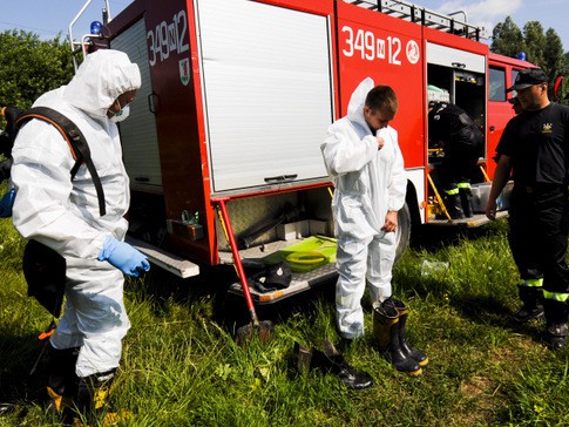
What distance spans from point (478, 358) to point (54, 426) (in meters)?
2.75

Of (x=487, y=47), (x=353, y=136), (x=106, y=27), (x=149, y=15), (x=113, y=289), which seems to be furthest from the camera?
(x=487, y=47)

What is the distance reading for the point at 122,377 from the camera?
3.02 meters

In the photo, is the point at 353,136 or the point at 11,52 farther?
the point at 11,52

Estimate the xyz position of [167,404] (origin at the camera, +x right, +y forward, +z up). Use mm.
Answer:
(-689, 2754, -1148)

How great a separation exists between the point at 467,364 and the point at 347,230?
1.31m

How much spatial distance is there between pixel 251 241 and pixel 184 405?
1823 mm

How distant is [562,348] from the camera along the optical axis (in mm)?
3039

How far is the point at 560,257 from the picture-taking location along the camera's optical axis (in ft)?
10.4

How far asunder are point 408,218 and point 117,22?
372 cm

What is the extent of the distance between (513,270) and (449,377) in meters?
2.20

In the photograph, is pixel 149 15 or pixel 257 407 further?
pixel 149 15

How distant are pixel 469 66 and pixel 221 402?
18.0 feet

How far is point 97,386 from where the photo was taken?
253cm

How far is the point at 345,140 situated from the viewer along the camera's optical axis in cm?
293

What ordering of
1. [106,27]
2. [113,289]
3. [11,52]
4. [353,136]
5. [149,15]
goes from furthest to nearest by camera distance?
1. [11,52]
2. [106,27]
3. [149,15]
4. [353,136]
5. [113,289]

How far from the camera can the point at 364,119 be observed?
3.11 metres

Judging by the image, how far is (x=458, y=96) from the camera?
266 inches

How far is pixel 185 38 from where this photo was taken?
130 inches

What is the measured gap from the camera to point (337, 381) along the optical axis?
2.86 metres

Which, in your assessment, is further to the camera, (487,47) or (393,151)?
(487,47)

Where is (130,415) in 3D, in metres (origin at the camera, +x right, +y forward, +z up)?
(-0.84, 2.58, -1.13)

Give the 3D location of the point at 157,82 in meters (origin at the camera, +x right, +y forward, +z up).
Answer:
(-1.06, 3.82, 1.13)
